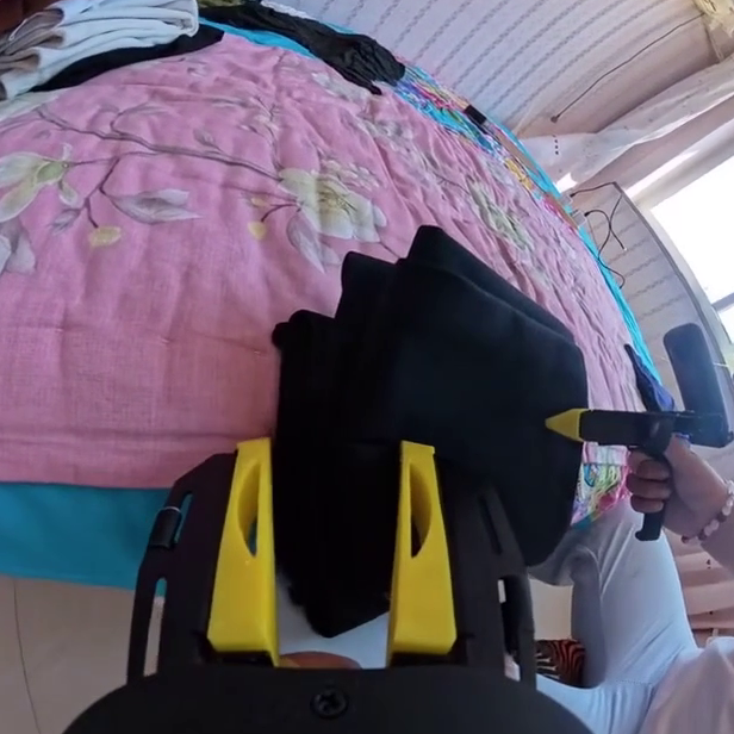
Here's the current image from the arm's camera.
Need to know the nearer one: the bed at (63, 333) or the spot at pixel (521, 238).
The bed at (63, 333) is closer.

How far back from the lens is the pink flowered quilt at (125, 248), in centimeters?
It's about 19.8 cm away.

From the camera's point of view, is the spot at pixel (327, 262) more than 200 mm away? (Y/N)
Y

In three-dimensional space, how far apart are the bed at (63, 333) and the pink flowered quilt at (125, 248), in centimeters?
I'd say 7.6 cm.

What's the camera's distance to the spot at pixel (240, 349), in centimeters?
I'd estimate 21.9 cm.

